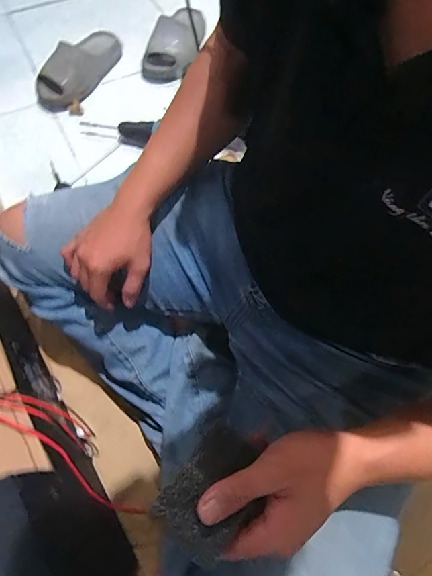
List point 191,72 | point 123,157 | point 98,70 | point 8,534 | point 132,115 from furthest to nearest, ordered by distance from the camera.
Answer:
1. point 132,115
2. point 98,70
3. point 123,157
4. point 191,72
5. point 8,534

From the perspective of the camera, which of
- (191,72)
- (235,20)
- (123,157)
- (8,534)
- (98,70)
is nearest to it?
(8,534)

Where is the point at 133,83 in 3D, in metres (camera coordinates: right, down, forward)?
(-0.242, -0.596, 1.111)

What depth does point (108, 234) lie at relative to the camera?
0.465 metres

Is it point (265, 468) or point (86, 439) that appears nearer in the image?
point (265, 468)

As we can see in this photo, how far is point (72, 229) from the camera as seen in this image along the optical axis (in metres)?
0.518

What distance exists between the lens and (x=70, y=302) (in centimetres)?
55.5

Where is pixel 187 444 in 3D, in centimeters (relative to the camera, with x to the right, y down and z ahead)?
(-3.6, 19.8, 48.3)

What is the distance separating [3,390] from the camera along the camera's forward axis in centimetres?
47.1

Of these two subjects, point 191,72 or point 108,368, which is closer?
point 191,72

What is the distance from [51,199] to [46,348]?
0.905 feet

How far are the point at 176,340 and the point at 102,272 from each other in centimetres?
17.1

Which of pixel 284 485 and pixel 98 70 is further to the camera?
pixel 98 70

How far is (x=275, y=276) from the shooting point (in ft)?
1.376

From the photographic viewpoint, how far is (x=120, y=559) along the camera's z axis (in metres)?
0.455

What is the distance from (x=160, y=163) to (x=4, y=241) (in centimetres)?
26.2

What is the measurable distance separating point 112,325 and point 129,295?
8.1cm

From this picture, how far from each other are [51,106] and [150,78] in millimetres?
261

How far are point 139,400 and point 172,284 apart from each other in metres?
0.203

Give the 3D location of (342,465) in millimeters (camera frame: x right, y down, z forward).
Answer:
(94, 132, 284)

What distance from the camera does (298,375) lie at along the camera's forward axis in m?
0.418

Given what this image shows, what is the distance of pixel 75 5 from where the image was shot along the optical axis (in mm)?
1202

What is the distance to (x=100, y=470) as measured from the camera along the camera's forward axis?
59.0 centimetres
